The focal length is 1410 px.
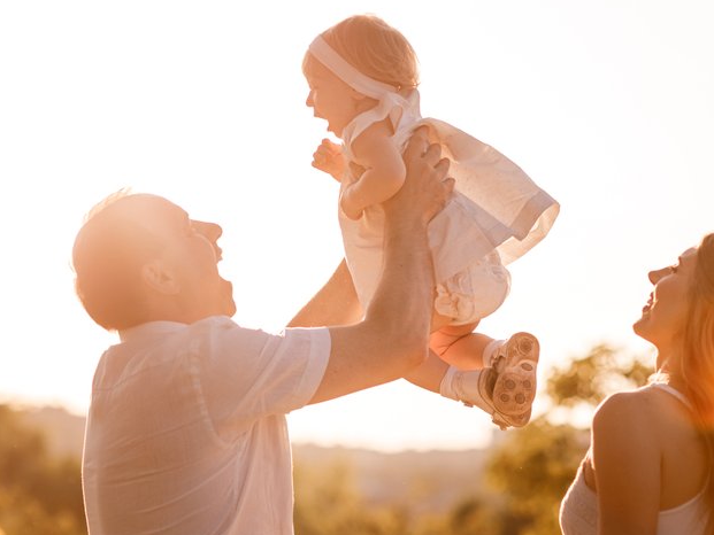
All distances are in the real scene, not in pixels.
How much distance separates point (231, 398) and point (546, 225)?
150cm

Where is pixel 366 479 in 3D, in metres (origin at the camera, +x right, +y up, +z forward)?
(0.38, -8.66, 57.60)

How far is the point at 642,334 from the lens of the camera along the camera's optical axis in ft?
11.4

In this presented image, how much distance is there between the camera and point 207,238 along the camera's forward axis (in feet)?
11.6

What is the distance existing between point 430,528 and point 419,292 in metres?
41.8

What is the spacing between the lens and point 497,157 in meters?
4.20

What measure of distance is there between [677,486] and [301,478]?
47.0 meters

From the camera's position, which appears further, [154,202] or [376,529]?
[376,529]

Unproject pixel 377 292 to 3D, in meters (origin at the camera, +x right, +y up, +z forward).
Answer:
(0.05, -0.06, 3.33)

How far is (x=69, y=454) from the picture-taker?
1655 inches

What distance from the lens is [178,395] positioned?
3.21 m

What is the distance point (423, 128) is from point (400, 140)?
154mm

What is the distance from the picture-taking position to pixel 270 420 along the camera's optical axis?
341 cm

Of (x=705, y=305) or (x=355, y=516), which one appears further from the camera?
(x=355, y=516)

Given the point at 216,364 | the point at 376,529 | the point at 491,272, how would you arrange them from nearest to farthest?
the point at 216,364 → the point at 491,272 → the point at 376,529

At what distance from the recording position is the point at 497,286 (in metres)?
4.20

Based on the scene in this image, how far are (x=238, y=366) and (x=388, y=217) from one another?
0.67m

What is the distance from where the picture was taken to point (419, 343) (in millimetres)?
3305

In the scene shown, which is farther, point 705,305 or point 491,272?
point 491,272

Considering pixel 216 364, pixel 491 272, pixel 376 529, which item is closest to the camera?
pixel 216 364

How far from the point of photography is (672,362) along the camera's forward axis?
3363 mm

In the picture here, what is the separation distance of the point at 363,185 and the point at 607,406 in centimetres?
98

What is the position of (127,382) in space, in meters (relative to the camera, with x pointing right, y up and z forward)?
(-0.53, -0.27, 3.29)
